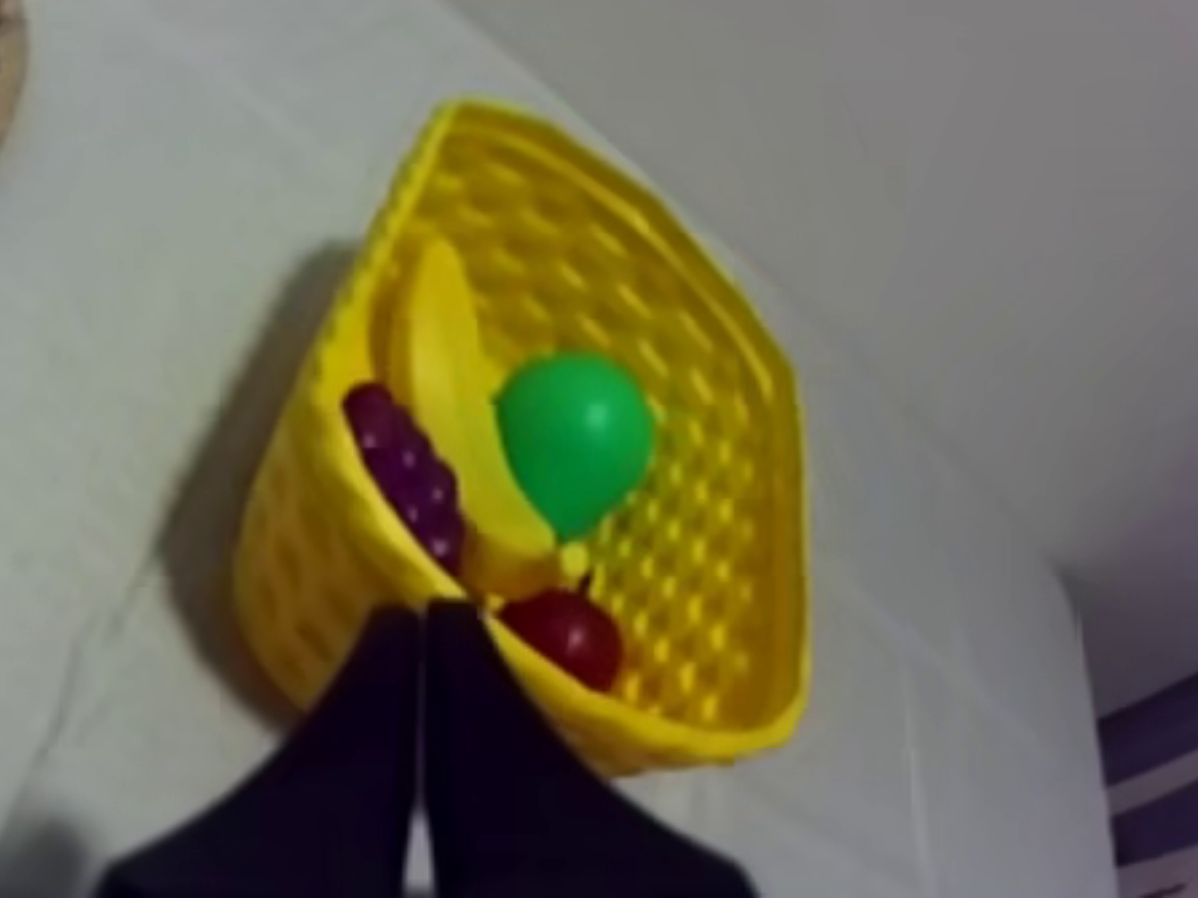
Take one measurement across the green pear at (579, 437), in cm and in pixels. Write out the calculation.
Real size ≈ 6.5 cm
Edges: (521, 366), (627, 496)
Apparent size = √((627 - 521)² + (496 - 366)²) = 168 px
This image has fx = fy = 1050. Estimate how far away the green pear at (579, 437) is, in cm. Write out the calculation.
Depth = focal length × real size / apparent size = 1050 × 6.5 / 168 = 40.6 cm
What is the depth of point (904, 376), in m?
0.713
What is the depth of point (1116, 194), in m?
0.593
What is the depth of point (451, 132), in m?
0.350
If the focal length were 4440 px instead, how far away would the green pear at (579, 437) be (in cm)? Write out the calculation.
Depth = focal length × real size / apparent size = 4440 × 6.5 / 168 = 171.8 cm
